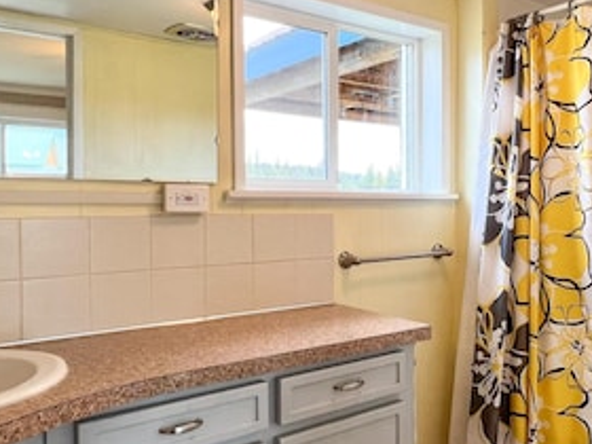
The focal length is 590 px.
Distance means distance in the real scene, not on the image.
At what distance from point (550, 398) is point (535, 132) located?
3.22 feet

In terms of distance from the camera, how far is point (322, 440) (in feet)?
4.76

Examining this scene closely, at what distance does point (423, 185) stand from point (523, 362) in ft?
2.82

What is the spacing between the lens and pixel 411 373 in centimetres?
163

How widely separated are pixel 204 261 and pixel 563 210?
49.2 inches

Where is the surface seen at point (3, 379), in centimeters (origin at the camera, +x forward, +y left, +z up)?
(142, 65, -37)

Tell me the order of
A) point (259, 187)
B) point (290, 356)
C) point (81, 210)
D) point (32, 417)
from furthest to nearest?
point (259, 187) > point (81, 210) > point (290, 356) > point (32, 417)

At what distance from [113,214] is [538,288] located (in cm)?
143

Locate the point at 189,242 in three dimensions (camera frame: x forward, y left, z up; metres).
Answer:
(1.87, 0.31, -0.07)

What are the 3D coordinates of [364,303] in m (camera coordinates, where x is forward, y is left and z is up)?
(2.23, -0.27, -0.32)

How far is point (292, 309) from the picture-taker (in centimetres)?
201

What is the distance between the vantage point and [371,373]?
1.55m

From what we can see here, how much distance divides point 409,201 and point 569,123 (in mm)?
671

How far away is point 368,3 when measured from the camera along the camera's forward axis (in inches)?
89.9

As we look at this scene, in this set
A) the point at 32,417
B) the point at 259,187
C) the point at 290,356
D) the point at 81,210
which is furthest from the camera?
the point at 259,187

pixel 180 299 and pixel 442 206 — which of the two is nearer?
pixel 180 299

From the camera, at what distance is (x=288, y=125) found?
2.23 metres

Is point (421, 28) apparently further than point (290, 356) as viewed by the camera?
Yes

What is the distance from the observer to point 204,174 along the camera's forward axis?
74.6 inches

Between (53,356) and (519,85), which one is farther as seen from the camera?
(519,85)

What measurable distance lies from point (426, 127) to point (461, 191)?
309mm

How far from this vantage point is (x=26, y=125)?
65.9 inches

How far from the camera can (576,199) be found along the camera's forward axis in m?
1.97
